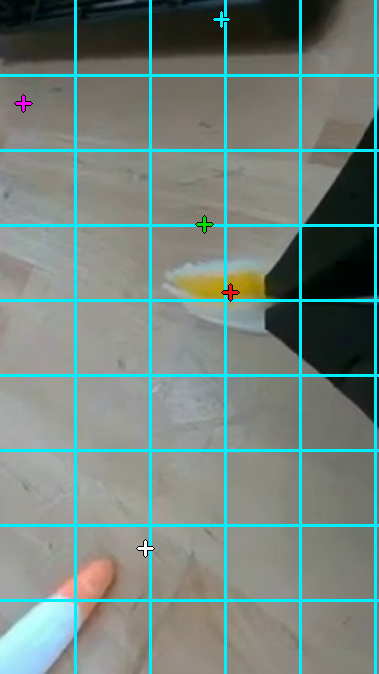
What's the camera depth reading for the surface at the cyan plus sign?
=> 14.1 centimeters
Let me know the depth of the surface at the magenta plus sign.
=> 20.7 centimeters
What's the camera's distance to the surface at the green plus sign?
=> 13.9 centimeters
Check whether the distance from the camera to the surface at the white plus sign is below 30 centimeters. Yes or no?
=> yes
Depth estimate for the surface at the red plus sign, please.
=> 12.8 centimeters
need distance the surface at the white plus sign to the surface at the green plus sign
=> 7.6 centimeters
